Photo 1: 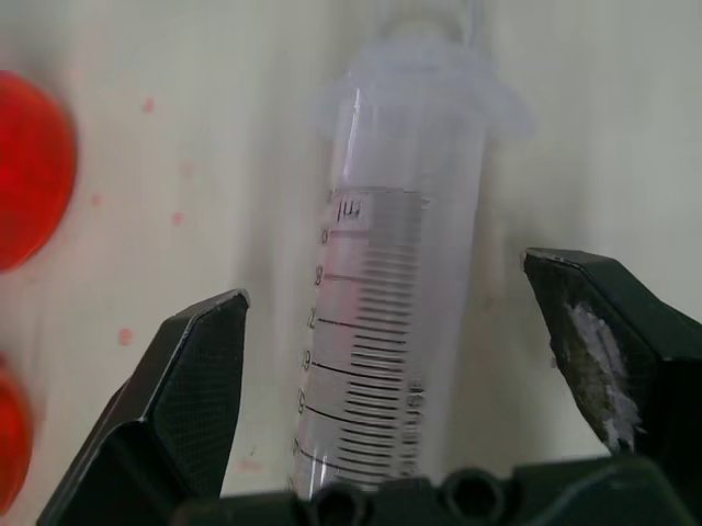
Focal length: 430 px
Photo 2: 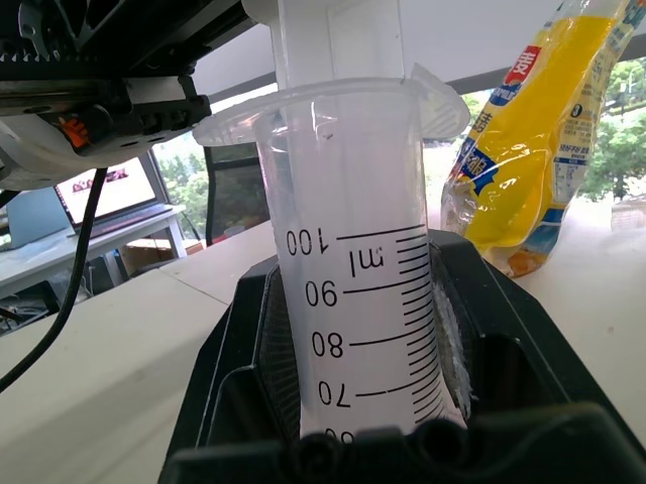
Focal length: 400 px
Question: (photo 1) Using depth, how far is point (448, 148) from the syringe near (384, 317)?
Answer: 41 mm

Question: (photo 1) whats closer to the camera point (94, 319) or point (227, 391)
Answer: point (227, 391)

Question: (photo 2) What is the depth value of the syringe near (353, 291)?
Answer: 74 mm

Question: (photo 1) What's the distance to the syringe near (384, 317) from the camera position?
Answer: 89 mm

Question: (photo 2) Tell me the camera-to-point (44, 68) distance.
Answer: 95 mm

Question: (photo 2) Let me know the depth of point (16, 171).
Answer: 167 mm

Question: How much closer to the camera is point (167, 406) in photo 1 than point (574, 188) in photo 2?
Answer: 205 mm

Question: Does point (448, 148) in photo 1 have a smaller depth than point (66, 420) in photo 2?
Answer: yes

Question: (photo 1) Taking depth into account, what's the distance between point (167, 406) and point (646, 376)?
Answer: 70 mm

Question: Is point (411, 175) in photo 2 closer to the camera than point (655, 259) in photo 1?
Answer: yes

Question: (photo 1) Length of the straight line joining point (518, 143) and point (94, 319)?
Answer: 142 mm

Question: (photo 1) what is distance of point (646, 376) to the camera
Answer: 61 mm

